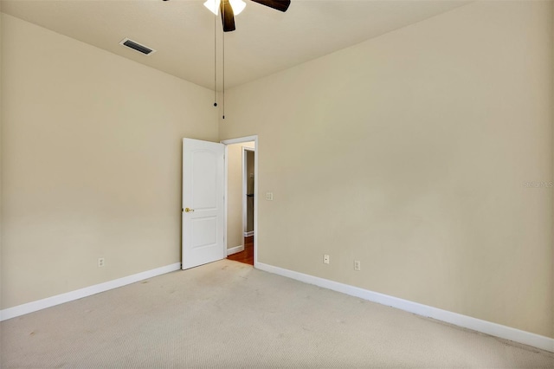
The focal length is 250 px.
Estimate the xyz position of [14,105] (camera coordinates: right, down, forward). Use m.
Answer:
(-2.70, -0.81, 2.59)

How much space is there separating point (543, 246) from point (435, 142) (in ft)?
3.97

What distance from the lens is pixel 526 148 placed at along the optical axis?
7.07ft

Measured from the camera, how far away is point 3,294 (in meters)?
2.51

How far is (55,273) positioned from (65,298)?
318 millimetres

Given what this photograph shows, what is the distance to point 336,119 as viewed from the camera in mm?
3248

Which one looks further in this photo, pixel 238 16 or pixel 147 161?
pixel 147 161

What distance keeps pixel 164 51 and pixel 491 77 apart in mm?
3597

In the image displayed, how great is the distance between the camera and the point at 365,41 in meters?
3.00

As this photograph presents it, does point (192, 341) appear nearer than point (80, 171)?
Yes

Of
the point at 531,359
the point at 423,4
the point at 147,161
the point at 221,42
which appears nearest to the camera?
the point at 531,359

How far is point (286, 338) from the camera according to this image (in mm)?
2234

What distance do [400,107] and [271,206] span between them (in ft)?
7.24

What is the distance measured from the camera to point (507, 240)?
2.23 m

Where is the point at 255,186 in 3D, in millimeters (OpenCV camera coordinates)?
(-348, 35, 4133)

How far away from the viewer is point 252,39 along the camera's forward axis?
9.66 feet

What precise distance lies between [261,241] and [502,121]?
10.6 ft

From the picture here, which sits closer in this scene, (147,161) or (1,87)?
(1,87)

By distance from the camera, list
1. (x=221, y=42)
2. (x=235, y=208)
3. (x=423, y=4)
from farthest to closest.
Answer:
(x=235, y=208)
(x=221, y=42)
(x=423, y=4)

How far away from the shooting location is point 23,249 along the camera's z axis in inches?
104

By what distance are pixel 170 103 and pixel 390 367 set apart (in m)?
4.19

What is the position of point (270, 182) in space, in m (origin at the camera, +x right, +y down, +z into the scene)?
(-0.10, -0.03, 3.95)

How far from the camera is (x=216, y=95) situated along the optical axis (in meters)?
4.62
